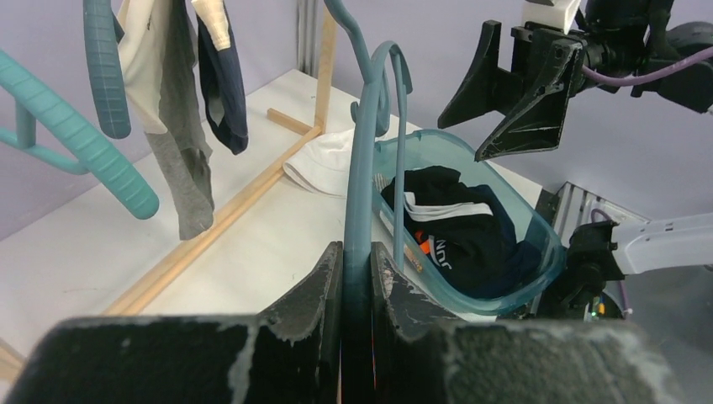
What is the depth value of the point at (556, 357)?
32 mm
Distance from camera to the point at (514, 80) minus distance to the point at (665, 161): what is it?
-323 mm
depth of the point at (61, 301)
500 mm
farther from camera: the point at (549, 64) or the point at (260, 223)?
the point at (260, 223)
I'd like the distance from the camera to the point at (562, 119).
347 mm
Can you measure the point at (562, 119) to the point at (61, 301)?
665 mm
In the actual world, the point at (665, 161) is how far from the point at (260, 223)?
790 mm
